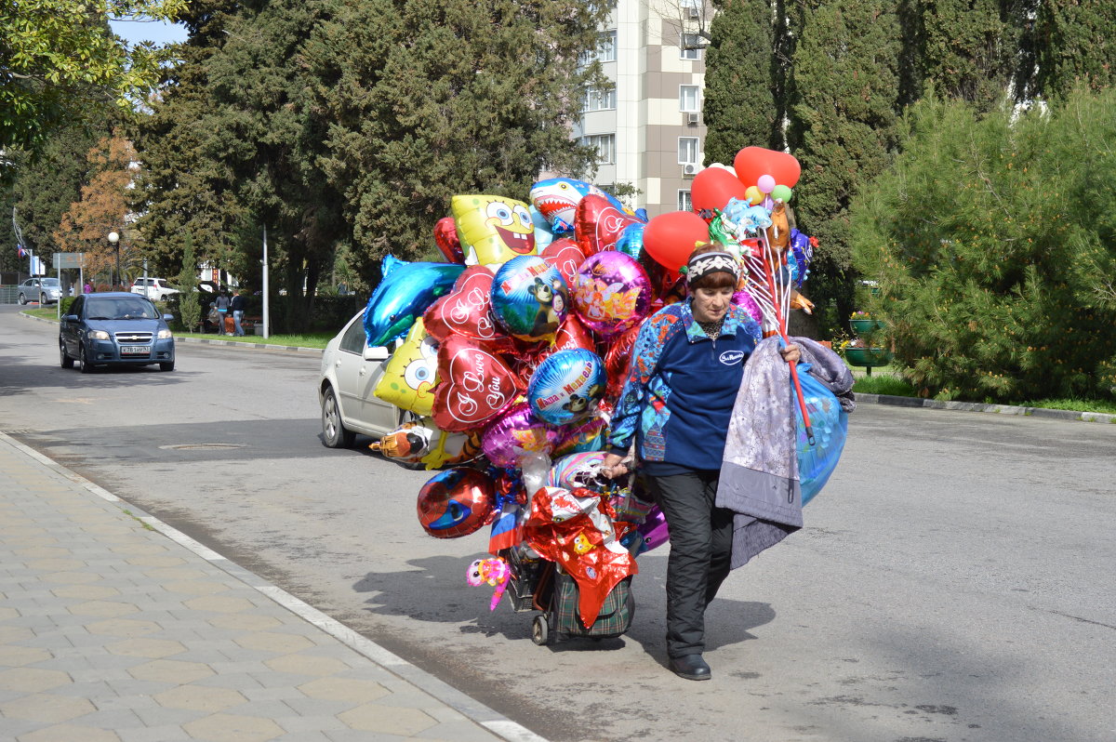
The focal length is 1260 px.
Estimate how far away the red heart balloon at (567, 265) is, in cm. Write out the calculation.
Opposite edges: (542, 251), (572, 286)
Actual size: about 22.3 cm
Size in pixels = sqrt((572 - 542)^2 + (286 - 251)^2) = 46 px
Depth = focal length * actual size / size in pixels = 1260 * 22.3 / 46 = 610.8 cm
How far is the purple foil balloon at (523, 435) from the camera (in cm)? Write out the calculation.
Opposite edges: (492, 464), (544, 423)
Actual size: about 30.7 cm
Size in pixels = sqrt((544 - 492)^2 + (464 - 423)^2) = 66 px
Depth = focal length * actual size / size in pixels = 1260 * 30.7 / 66 = 586.1 cm
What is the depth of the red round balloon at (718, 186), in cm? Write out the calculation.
Opposite edges: (690, 186), (747, 186)
Actual size: about 26.7 cm
Size in pixels = 747 - 690 = 57 px
Depth = focal length * actual size / size in pixels = 1260 * 26.7 / 57 = 590.2 cm
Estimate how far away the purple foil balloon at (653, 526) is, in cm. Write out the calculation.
Opposite edges: (654, 506), (655, 548)
Actual size: about 20.7 cm
Size in pixels = sqrt((655 - 654)^2 + (548 - 506)^2) = 42 px
Depth = focal length * actual size / size in pixels = 1260 * 20.7 / 42 = 621.0 cm
